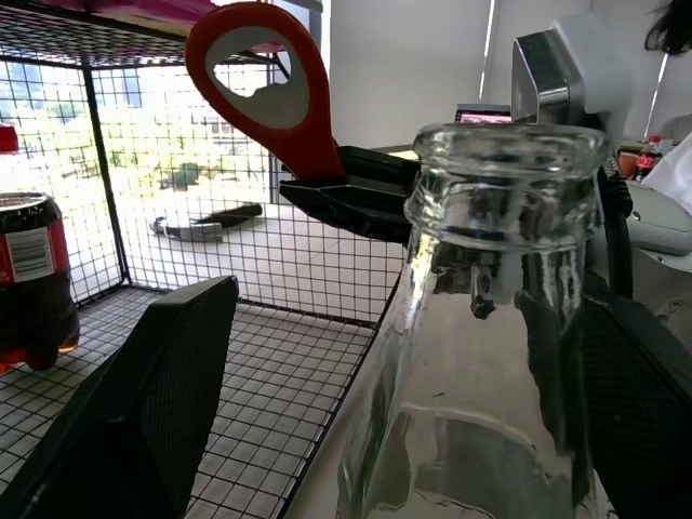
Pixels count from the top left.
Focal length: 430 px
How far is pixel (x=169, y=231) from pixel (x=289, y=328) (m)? 0.317 m
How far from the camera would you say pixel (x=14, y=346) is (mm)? 274 mm
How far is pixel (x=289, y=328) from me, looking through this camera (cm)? 35.2 cm
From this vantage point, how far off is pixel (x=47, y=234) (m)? 0.263 m
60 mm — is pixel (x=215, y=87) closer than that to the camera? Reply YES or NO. NO
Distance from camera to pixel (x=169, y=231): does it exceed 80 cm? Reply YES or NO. NO
